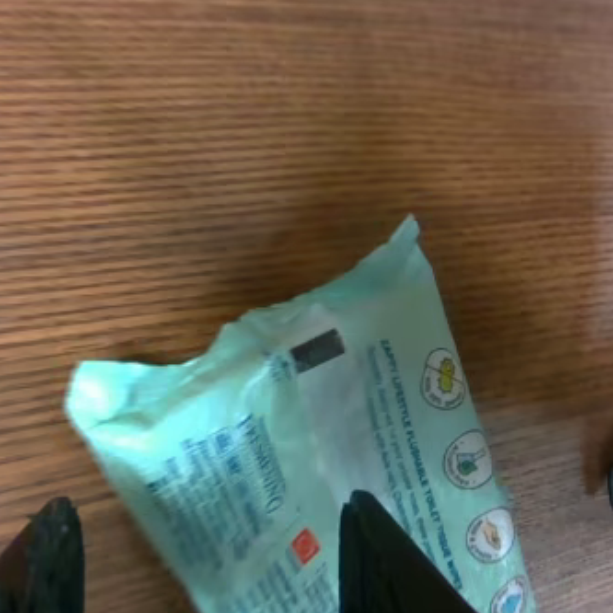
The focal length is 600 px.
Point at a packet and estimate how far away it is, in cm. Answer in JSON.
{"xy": [319, 409], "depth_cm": 11.2}
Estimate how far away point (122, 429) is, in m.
0.104
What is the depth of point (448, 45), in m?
0.148
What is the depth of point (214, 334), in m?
0.131
